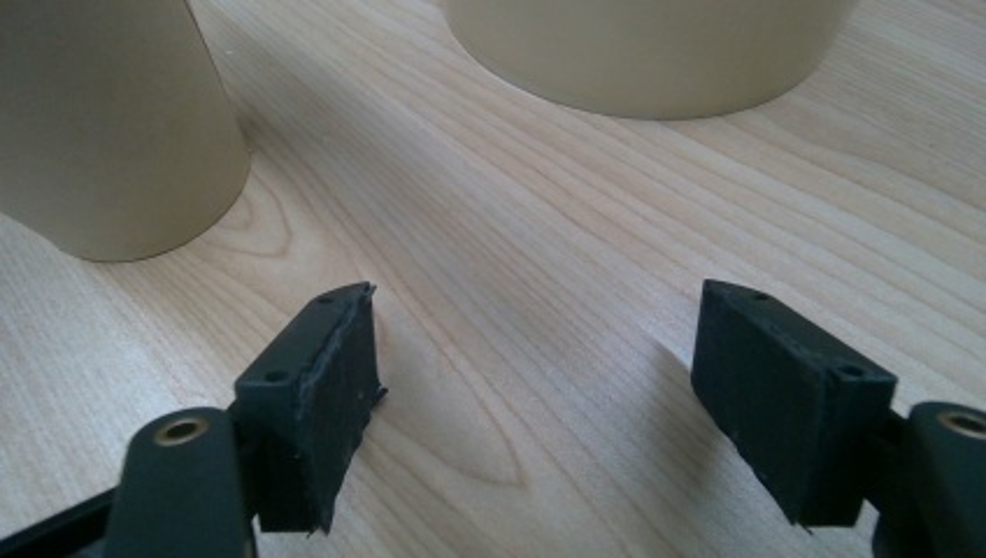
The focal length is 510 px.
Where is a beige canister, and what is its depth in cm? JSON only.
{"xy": [645, 59], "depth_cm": 12.9}
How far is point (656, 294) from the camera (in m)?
0.117
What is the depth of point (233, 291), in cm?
11.7
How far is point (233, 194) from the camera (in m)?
0.129
